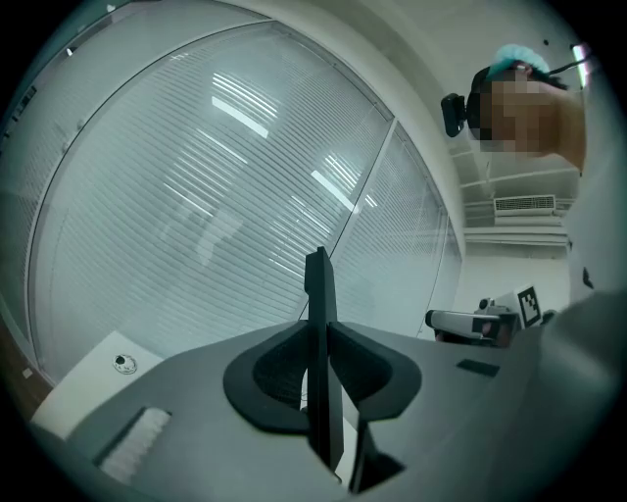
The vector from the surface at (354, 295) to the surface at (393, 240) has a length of 369 mm.
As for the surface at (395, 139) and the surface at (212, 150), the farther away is the surface at (395, 139).
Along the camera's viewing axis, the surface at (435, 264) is 1020 mm out.
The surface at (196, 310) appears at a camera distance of 343 mm.
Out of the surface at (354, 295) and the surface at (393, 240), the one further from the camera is the surface at (393, 240).
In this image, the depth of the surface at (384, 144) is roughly 651 mm.
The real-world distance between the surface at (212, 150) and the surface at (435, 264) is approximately 1523 mm.
